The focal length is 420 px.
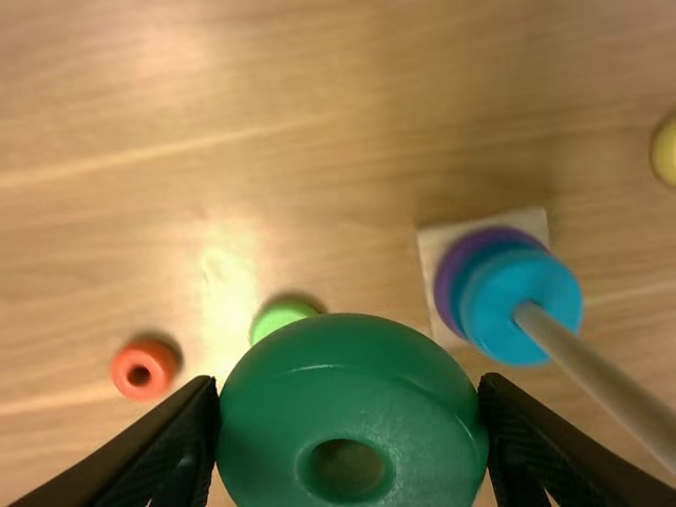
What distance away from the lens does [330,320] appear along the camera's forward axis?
85 millimetres

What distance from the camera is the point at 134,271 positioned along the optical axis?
0.951ft

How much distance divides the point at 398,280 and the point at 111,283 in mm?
204

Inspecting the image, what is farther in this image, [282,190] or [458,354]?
[458,354]

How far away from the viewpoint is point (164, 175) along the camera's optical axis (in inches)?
10.85

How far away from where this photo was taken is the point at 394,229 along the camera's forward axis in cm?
28.4

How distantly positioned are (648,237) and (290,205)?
0.819 feet

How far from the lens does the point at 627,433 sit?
0.321m

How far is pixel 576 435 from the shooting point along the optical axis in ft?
0.205

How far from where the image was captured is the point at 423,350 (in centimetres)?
8.1

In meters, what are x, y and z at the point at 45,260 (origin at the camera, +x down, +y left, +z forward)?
(0.006, 0.208, 0.288)

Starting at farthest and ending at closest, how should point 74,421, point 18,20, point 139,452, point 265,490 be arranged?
point 74,421, point 18,20, point 265,490, point 139,452

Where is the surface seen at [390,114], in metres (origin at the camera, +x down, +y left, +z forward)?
(-0.089, -0.032, 0.268)

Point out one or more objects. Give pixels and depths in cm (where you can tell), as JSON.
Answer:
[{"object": "orange ring", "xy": [145, 369]}, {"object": "dark green ring", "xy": [349, 396]}, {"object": "upright peg", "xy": [590, 371], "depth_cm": 15.2}]

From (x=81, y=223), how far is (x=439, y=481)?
0.291 meters

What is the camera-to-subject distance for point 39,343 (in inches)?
11.88

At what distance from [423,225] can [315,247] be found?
76 mm
